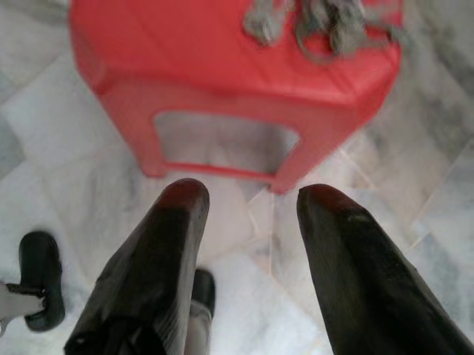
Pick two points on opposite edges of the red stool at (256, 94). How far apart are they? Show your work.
Physical size ≈ 24.9 cm
Opposite edges: (80, 72), (376, 110)
Apparent size = √((376 - 80)² + (110 - 72)²) = 298 px
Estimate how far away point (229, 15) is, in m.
0.231
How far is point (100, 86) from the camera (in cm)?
23.0
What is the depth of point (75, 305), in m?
0.605
